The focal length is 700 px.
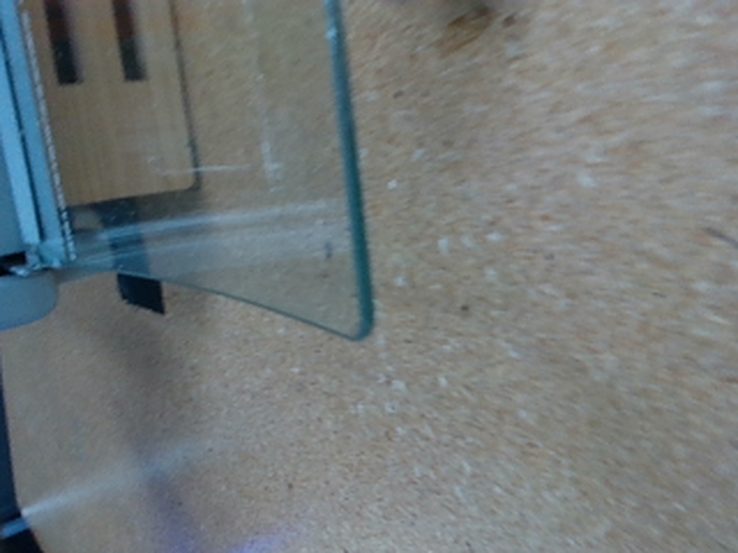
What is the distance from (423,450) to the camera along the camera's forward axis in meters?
0.228

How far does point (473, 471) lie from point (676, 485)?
6.5 cm

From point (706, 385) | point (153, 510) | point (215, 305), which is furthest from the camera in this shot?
point (153, 510)

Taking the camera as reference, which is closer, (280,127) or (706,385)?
(706,385)

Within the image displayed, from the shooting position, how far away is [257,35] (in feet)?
0.799

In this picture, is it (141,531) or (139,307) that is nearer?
(139,307)

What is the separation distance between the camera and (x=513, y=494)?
0.202 m

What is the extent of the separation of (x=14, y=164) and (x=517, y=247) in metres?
0.175

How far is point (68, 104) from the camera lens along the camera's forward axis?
0.259m

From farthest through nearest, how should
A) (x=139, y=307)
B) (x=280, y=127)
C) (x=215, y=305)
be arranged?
(x=139, y=307) → (x=215, y=305) → (x=280, y=127)

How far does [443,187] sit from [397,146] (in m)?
0.021

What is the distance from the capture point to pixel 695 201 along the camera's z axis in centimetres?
14.4

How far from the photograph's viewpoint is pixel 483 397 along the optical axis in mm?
202

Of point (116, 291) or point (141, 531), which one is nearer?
point (116, 291)

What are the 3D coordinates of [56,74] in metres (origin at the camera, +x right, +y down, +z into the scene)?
(-0.116, -0.072, 0.255)

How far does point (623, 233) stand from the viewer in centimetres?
15.7

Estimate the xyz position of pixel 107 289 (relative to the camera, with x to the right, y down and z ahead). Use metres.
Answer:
(-0.162, 0.008, 0.419)

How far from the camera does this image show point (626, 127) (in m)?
0.152

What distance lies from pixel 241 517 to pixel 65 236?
0.174 meters

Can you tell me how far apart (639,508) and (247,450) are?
0.200 metres

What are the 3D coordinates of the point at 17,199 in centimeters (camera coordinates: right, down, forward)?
(-12.7, -2.7, 24.8)

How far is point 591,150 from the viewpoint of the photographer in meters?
0.159

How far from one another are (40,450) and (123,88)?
494 mm
